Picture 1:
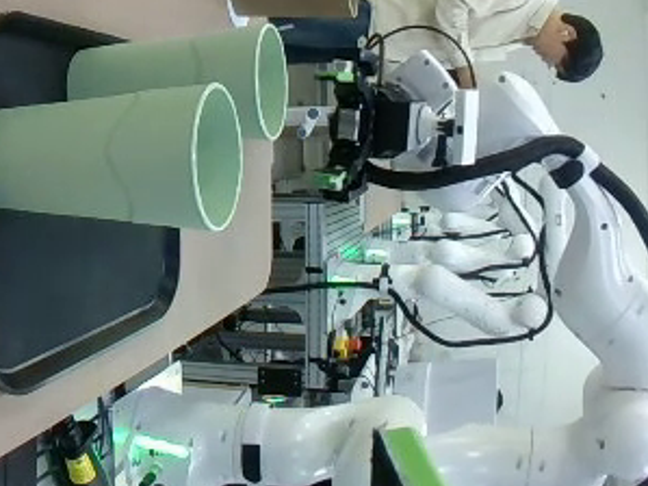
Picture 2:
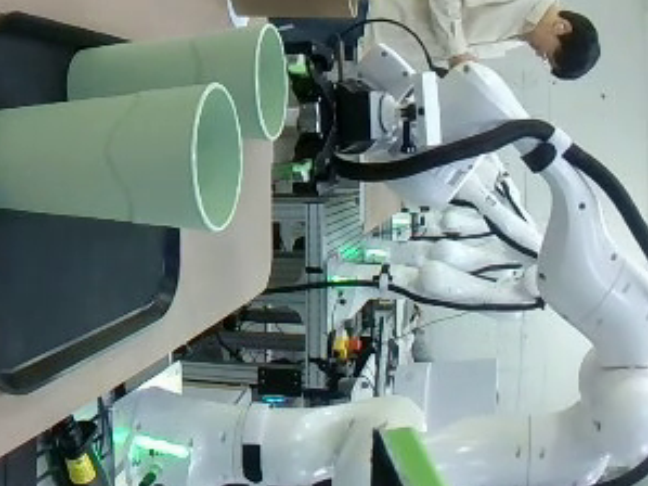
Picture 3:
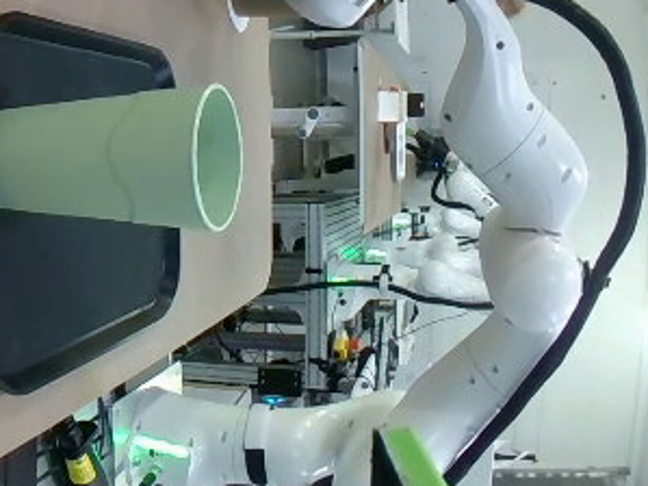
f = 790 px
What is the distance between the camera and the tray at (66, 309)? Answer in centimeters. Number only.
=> 59.9
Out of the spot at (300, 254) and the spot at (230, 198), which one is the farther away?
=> spot at (300, 254)
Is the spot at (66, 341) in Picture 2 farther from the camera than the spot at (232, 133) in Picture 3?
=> Yes
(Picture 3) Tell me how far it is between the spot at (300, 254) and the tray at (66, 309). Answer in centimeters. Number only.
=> 167.6
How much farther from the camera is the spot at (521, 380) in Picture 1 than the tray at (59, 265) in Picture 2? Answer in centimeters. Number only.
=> 314.8
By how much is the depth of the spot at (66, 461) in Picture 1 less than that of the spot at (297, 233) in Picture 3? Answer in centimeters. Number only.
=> 155.3
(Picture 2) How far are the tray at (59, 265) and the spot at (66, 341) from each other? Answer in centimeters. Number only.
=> 6.6
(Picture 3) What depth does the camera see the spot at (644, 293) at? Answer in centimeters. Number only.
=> 404.8
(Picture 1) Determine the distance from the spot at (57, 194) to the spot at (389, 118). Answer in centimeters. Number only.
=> 44.7
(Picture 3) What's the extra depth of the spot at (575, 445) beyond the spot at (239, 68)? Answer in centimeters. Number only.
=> 314.1
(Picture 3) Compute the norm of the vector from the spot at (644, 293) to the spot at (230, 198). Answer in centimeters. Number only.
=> 400.0
